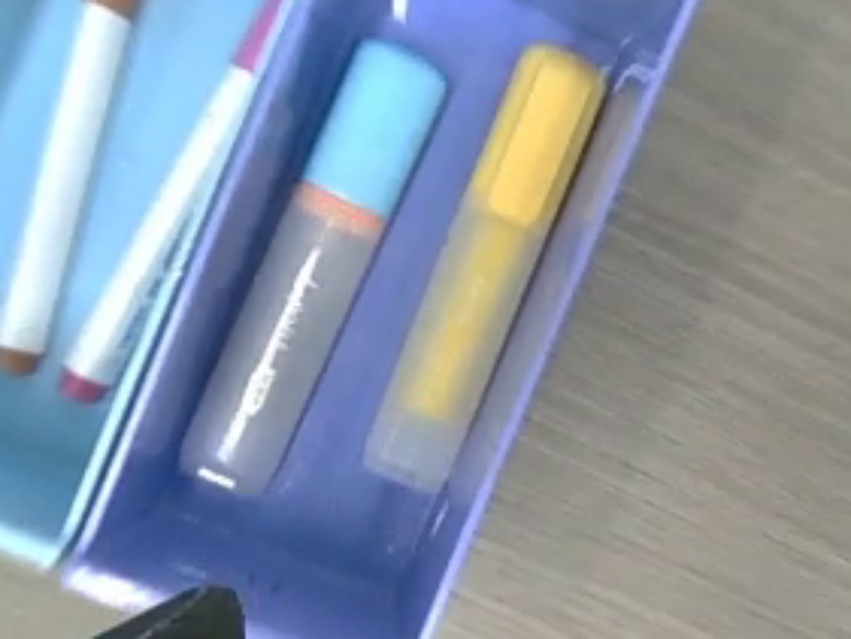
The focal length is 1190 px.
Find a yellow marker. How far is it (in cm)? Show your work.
Pixel: (549, 107)
Endpoints: (400, 482), (571, 55)
Apparent span = sqrt((571 - 400)^2 + (482 - 55)^2) = 460 px
True span ≈ 11.6 cm
Depth = focal length * true span / apparent span = 1190 * 11.6 / 460 = 30.0 cm
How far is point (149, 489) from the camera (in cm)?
27.9
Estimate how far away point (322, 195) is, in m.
0.290
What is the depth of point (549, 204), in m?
0.303
